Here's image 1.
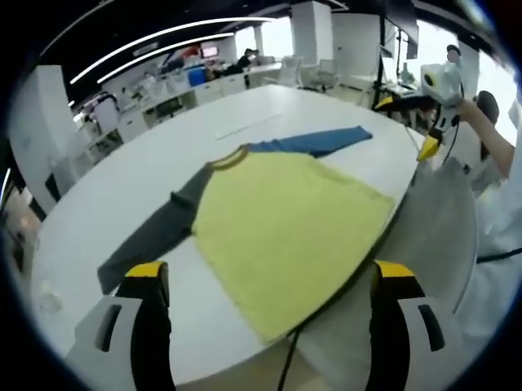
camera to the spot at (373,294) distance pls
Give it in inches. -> 3.0 inches
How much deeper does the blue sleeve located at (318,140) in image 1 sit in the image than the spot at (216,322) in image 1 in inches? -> 12.4 inches
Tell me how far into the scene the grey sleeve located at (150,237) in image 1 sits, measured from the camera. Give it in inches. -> 12.2 inches
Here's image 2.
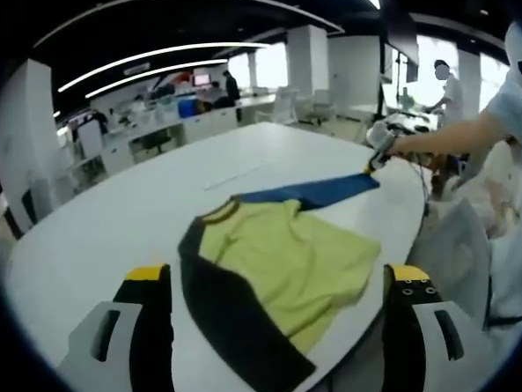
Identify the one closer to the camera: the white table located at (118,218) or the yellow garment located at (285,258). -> the yellow garment
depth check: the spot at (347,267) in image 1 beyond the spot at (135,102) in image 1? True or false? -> false
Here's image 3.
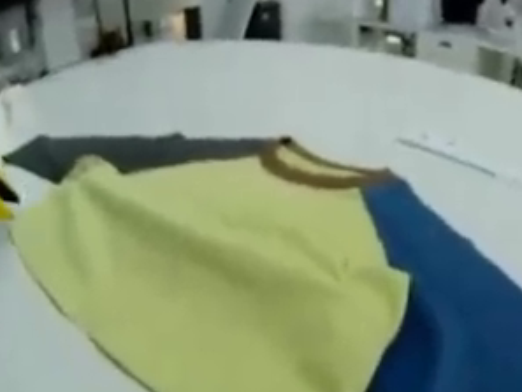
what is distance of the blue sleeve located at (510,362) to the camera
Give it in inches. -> 6.1 inches
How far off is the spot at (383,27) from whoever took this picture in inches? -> 87.9 inches
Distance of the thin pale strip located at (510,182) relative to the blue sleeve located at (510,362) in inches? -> 9.8 inches
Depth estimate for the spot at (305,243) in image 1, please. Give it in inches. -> 11.2 inches
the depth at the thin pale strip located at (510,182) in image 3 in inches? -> 13.2 inches
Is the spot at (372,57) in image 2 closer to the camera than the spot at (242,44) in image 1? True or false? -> true
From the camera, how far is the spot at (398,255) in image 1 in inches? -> 9.4 inches
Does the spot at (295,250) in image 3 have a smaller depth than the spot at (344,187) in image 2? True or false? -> true
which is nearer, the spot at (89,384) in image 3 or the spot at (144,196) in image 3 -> the spot at (89,384) in image 3
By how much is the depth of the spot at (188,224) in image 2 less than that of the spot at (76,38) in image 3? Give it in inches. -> 182.1 inches
